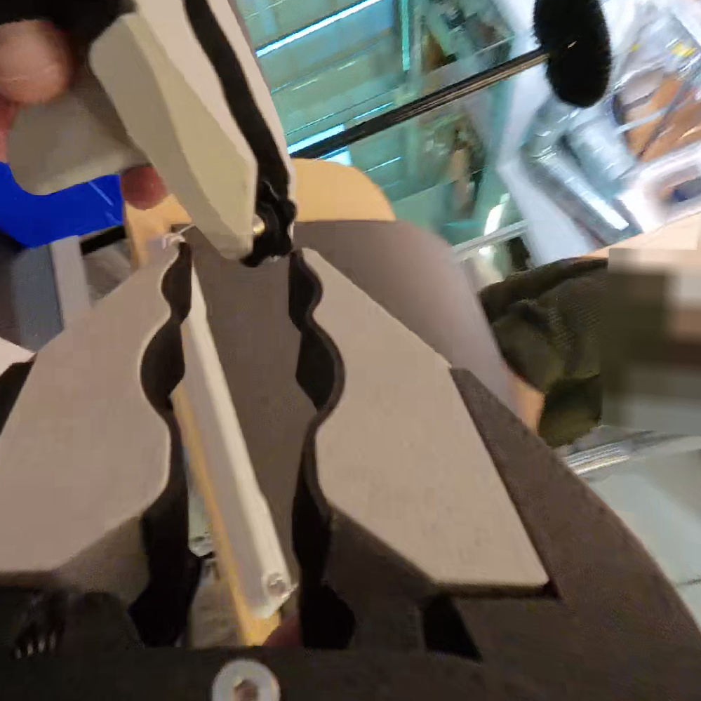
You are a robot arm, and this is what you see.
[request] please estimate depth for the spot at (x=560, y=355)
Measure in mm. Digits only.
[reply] 1212
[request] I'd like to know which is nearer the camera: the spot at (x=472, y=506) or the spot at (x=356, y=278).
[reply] spot at (x=472, y=506)
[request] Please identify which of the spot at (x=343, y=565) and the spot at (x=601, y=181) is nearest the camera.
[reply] spot at (x=343, y=565)
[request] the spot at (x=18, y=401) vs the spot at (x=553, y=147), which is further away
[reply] spot at (x=553, y=147)
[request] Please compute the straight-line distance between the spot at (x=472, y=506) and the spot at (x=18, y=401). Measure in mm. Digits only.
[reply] 66
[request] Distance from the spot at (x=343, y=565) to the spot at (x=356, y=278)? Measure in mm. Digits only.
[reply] 359
